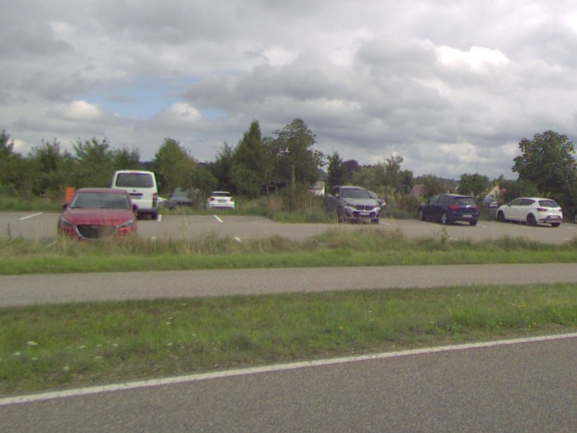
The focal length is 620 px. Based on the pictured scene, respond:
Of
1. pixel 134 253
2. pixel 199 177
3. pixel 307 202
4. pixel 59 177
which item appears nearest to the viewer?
pixel 134 253

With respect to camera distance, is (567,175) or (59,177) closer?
(567,175)

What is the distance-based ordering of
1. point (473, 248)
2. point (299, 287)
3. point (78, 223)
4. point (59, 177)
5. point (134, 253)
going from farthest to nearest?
point (59, 177)
point (78, 223)
point (473, 248)
point (134, 253)
point (299, 287)

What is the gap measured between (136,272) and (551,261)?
8371 mm

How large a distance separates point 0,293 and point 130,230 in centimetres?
687

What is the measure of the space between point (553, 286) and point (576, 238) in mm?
8951

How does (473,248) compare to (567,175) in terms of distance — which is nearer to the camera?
(473,248)

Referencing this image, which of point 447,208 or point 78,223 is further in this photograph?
point 447,208

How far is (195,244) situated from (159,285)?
5488mm

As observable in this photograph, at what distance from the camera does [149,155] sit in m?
69.5

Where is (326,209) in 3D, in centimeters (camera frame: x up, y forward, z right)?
(32, 2802, 176)

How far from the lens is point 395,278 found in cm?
1008

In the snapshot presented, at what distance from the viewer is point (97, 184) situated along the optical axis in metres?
30.6

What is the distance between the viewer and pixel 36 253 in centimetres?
1139

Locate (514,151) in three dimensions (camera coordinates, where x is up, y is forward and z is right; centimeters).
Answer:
(393, 3750, 1427)

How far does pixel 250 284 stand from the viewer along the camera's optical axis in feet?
30.3

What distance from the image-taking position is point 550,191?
3582 centimetres

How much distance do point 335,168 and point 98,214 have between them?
4479 centimetres

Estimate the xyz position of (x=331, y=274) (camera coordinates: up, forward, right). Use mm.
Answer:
(-915, 10359, 737)

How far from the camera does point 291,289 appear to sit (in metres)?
8.80

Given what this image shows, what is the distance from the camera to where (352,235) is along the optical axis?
54.1 ft

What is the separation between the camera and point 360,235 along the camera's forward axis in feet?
54.8

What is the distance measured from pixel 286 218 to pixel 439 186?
1150 inches
